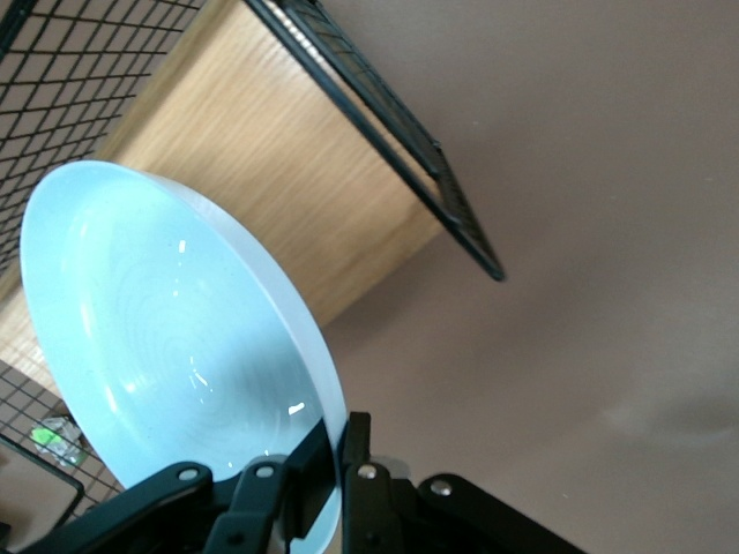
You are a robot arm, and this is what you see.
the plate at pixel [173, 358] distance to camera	21.1 centimetres
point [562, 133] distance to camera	36.0 centimetres
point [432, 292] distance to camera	42.9 centimetres
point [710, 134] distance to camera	35.5 centimetres
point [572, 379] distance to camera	46.5 centimetres
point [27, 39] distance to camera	32.7 centimetres
